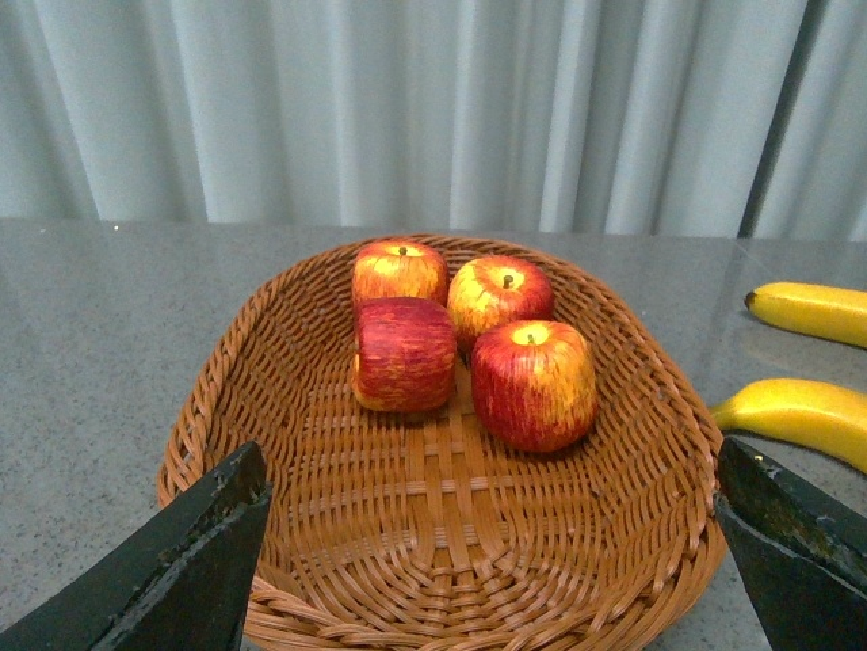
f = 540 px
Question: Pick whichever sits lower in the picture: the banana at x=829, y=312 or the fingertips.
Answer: the fingertips

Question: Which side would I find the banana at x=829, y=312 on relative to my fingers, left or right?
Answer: right

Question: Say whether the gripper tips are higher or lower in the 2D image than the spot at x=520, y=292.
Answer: lower

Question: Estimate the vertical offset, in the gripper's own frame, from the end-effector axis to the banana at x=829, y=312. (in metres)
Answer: down 0.129 m

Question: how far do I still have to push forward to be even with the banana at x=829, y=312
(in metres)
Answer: 0.298 m

